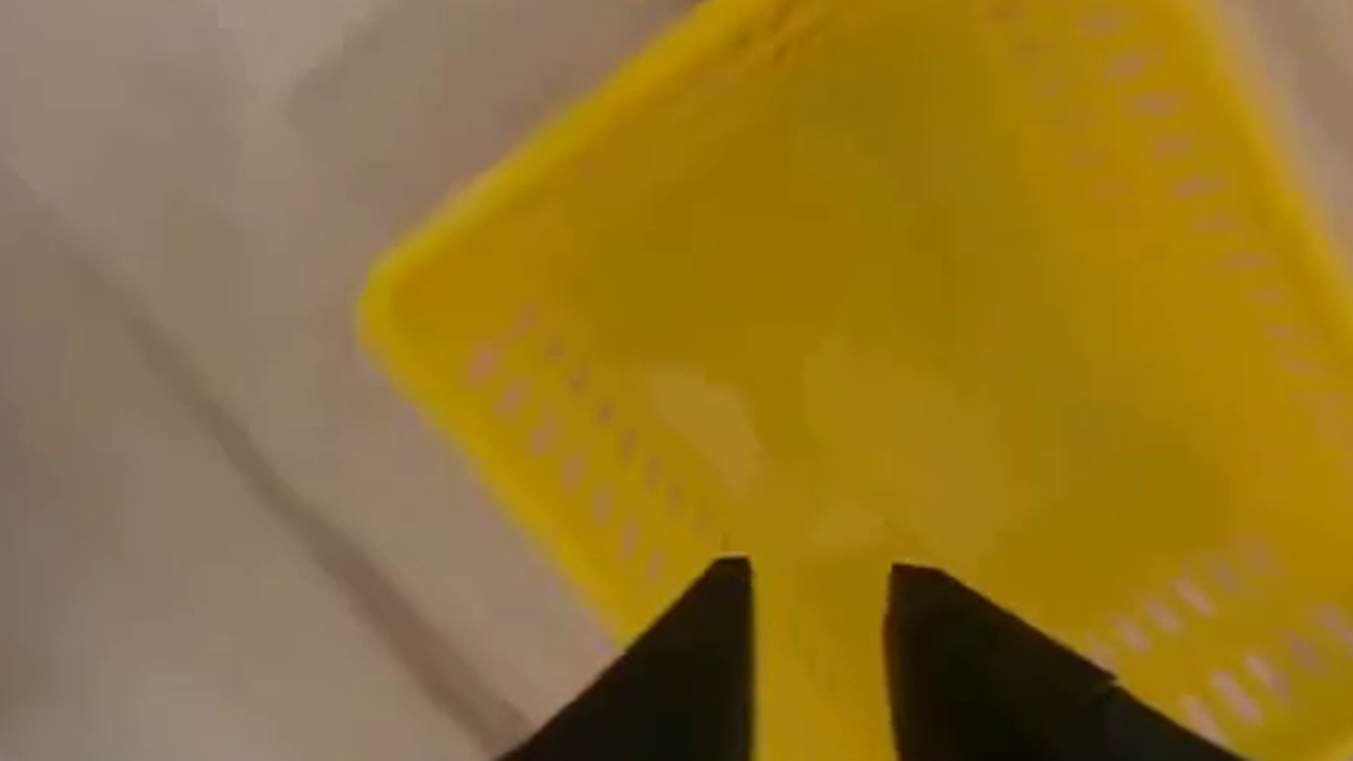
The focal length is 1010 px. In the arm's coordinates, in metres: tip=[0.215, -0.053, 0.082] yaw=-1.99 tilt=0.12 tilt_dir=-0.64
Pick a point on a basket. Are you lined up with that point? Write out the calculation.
Basket: at (890, 300)
Spot straight below the gripper: (785, 421)
Offset right in the image ~ 0.019 m
Offset up in the image ~ 0.021 m
Image right, in the arm's axes = (cos(yaw), sin(yaw)) = (cos(-1.99), sin(-1.99)) = (-0.407, -0.913)
Image up, in the arm's axes = (-sin(yaw), cos(yaw)) = (0.913, -0.407)
Move = offset right * image right + offset up * image up = 0.019 * (-0.407, -0.913) + 0.021 * (0.913, -0.407) = (0.011, -0.026) m
New position = tip + move = (0.215, -0.053) + (0.011, -0.026) = (0.226, -0.079) m
Distance to move = sqrt(0.011**2 + (-0.026)**2) = 0.028 m
Lined up (within 0.02 m)? 0.028 >= 0.02, so no
